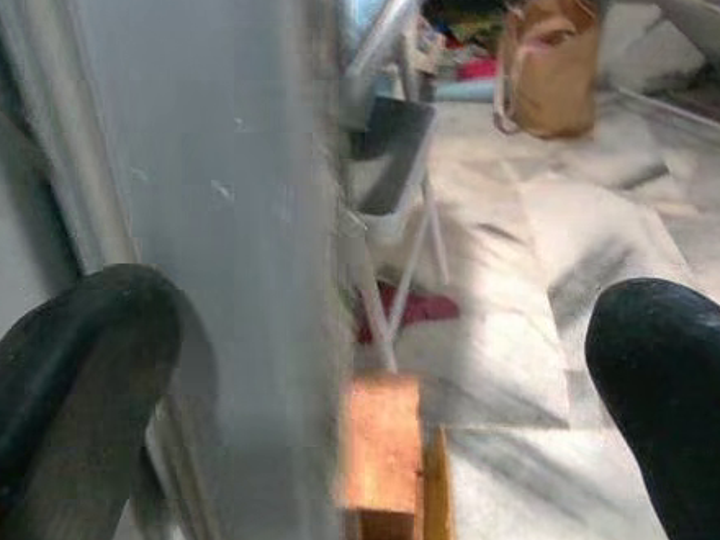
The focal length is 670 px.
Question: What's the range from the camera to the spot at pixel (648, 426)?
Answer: The depth is 3.4 in.

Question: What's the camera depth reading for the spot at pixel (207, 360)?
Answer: Roughly 4.3 in.

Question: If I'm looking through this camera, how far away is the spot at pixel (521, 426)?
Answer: Estimated at 40.8 in.

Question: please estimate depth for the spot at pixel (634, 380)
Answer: 3.5 in from the camera.

